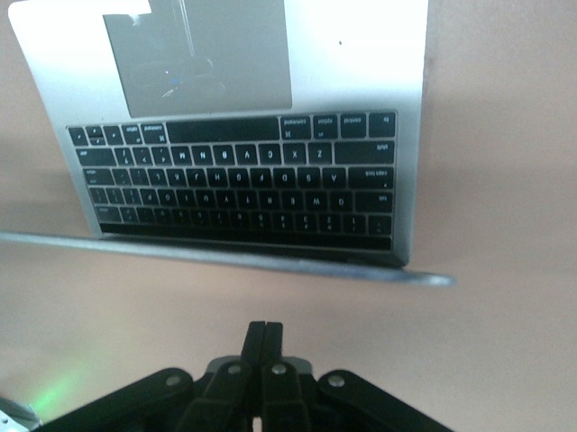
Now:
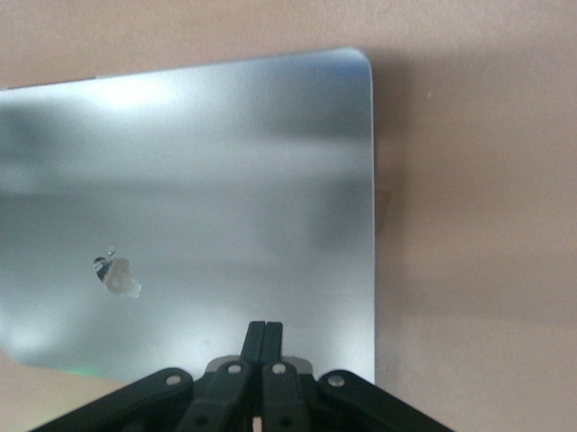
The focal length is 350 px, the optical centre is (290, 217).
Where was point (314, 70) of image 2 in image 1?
out of view
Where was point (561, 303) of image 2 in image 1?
[560, 147]
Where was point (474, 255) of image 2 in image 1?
[496, 107]
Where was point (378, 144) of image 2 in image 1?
[428, 16]
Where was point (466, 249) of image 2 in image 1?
[490, 103]
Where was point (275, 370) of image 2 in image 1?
on the gripper
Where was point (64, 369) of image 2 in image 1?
[141, 247]
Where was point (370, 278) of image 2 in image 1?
[415, 130]
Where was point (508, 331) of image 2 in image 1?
[520, 177]
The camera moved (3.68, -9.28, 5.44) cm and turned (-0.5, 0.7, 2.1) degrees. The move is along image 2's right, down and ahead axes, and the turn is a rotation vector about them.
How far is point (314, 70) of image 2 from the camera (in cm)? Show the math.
Same point in image 1: out of view, so can't triangulate
Depth ≈ 13.6 cm
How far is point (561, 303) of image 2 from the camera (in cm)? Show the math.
Same point in image 1: (560, 147)
Lens distortion: small
Without the rotation = (560, 147) rotated by (0.5, -0.7, -2.1) degrees = (551, 135)
Parallax in y = 135 - 303 = -168 px
Pixels from centre = 135 - 217 = -82 px
Depth = (focal length * move down - pixels from centre * move ahead) / parallax = (350 * (-9.28) - (-82) * 5.44) / (-168) = (-3248 - (-446.08)) / (-168) = -2801.92 / (-168) = 16.7 cm
